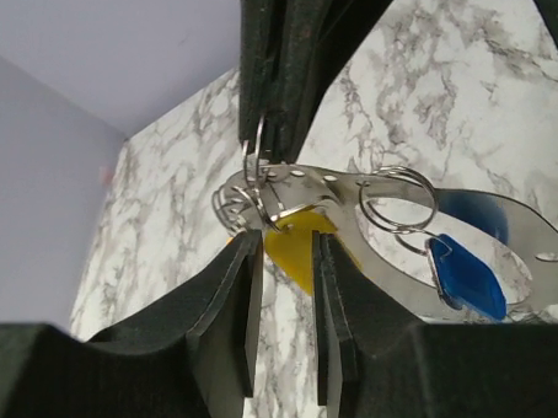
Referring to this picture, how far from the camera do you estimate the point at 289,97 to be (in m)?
0.13

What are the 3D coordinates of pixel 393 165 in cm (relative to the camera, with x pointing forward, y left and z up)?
(44.3, -10.8, 4.1)

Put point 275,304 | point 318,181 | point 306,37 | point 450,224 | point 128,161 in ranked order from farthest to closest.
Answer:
1. point 128,161
2. point 275,304
3. point 450,224
4. point 318,181
5. point 306,37

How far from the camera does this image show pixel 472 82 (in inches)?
16.71

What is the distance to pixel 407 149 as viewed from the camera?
44.1cm

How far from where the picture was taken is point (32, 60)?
0.81m

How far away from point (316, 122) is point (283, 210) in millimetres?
418

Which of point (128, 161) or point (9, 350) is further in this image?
point (128, 161)

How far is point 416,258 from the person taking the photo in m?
0.38

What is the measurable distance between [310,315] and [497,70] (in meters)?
0.27

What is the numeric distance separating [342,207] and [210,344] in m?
0.08

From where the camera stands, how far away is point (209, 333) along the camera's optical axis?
0.269 ft

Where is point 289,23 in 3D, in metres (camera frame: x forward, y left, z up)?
(0.124, -0.003, 0.048)

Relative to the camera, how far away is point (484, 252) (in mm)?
346

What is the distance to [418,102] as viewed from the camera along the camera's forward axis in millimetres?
458

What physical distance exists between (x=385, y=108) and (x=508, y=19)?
5.59 inches

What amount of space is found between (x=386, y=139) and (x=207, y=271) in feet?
1.25

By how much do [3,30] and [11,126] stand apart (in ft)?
0.49

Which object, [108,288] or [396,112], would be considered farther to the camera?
[108,288]

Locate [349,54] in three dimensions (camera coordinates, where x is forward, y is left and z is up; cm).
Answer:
(15.6, -2.3, 5.1)

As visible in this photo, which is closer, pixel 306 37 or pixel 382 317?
pixel 382 317

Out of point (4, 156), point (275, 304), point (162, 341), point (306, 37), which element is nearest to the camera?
point (162, 341)

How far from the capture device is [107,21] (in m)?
0.74
